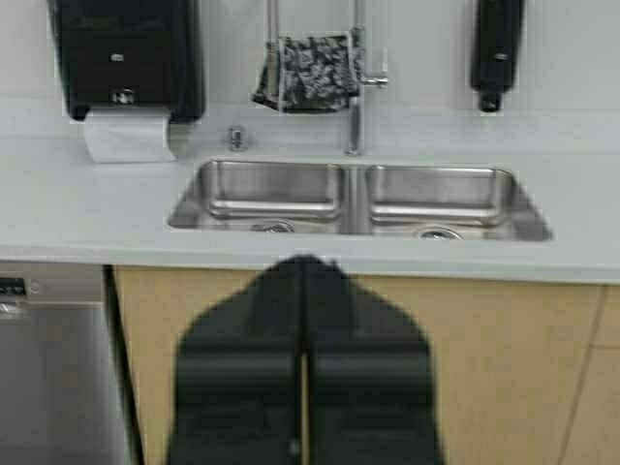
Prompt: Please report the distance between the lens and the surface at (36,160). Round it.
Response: About 5 ft

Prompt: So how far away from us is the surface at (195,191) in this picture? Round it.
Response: About 5 ft

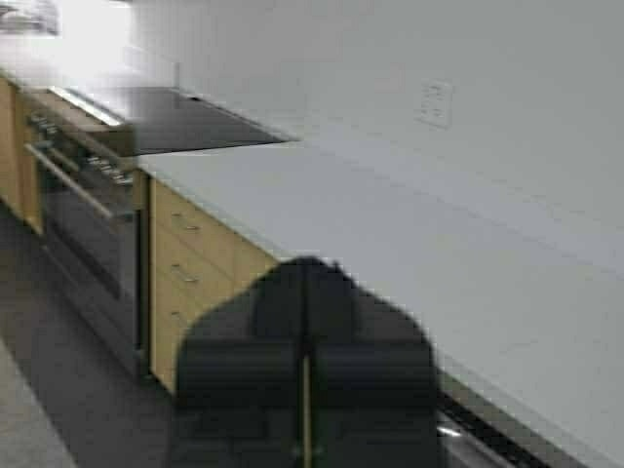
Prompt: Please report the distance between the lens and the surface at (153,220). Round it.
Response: About 6 ft

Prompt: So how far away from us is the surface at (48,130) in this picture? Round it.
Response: About 7 ft

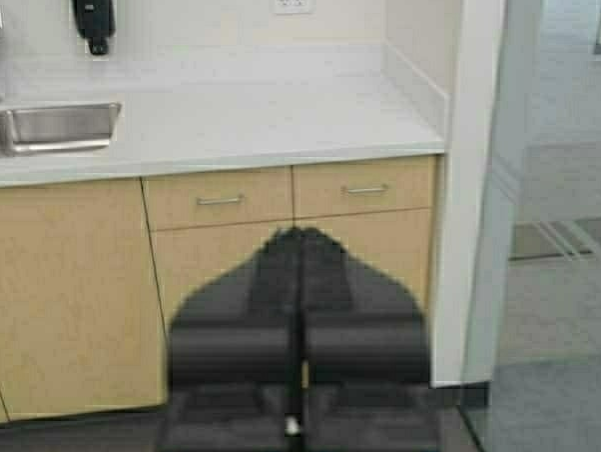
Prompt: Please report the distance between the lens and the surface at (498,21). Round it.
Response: About 4 ft

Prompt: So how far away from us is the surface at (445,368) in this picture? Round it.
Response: About 5 ft

